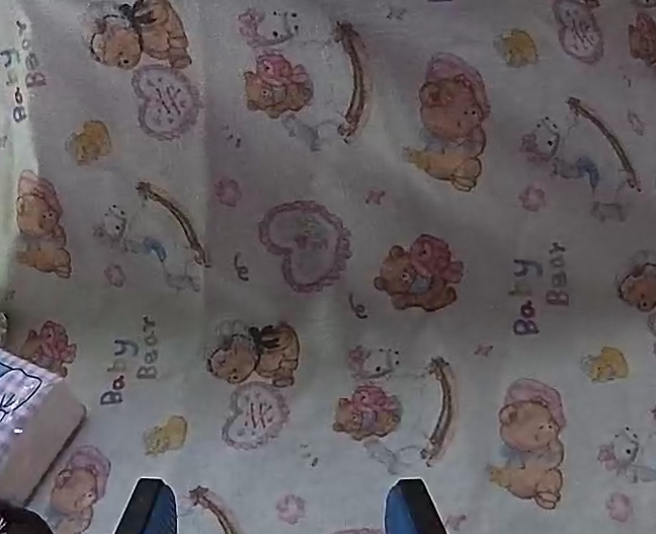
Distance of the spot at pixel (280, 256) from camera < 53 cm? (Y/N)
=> Y.
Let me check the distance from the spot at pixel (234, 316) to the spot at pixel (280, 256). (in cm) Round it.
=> 3 cm.
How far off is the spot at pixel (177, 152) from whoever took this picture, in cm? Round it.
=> 22 cm.
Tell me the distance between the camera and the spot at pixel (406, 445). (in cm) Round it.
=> 20 cm.
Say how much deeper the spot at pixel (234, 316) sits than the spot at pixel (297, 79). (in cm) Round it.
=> 4 cm.
